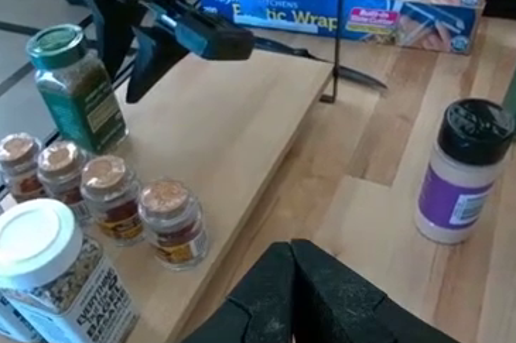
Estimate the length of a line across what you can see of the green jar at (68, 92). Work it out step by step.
Actual size ≈ 5.5 cm
Opposite edges: (45, 105), (106, 73)
Size in the image = √((106 − 45)² + (105 − 73)²) = 69 px
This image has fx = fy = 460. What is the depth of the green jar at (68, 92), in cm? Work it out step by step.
Depth = focal length × actual size ÷ size in the image = 460 × 5.5 ÷ 69 = 36.7 cm
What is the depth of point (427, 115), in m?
0.471
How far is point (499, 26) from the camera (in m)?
0.571
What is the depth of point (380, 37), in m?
0.564
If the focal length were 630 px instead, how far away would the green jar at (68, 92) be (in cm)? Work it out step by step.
Depth = focal length × actual size ÷ size in the image = 630 × 5.5 ÷ 69 = 50.2 cm
